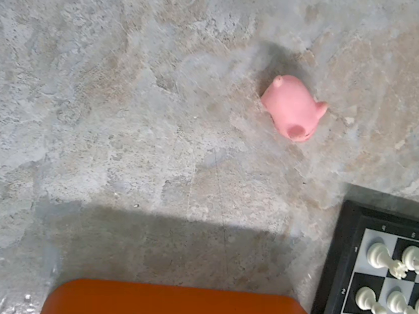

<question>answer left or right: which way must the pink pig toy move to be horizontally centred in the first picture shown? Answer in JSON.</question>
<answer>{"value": "left"}</answer>
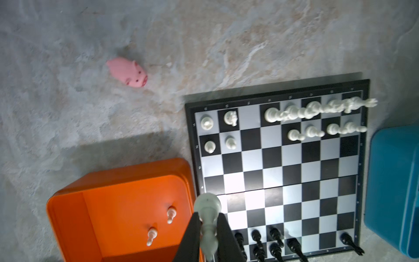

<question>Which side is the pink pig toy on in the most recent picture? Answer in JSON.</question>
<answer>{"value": "left"}</answer>
